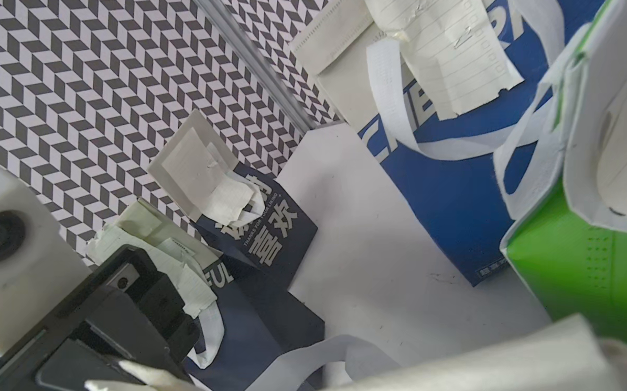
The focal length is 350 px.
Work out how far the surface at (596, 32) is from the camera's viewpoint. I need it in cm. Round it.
12 centimetres
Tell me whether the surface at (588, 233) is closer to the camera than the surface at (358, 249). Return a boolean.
true
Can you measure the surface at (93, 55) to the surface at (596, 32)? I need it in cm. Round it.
71 centimetres
